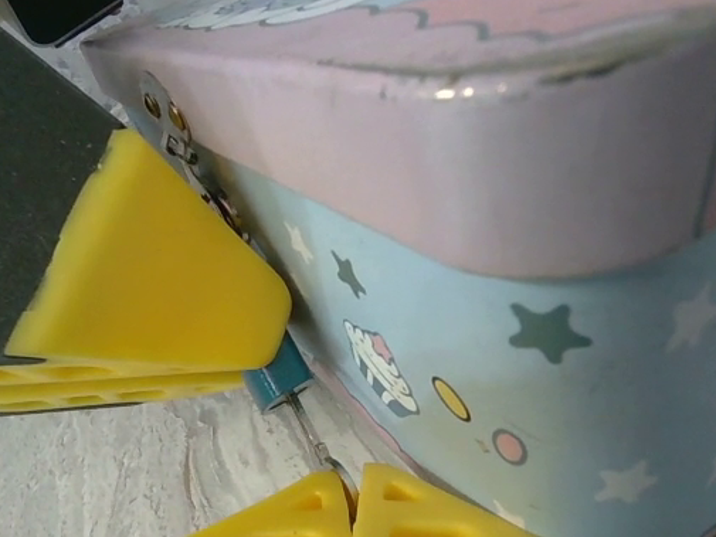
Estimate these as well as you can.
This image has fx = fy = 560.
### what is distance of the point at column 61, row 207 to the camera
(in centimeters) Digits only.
7.5

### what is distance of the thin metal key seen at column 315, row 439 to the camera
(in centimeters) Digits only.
16.1

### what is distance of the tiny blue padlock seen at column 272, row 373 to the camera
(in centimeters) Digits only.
10.3

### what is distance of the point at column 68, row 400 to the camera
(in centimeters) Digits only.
11.4

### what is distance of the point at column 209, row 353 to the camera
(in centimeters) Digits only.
8.7

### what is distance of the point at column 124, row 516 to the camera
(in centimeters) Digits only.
18.4

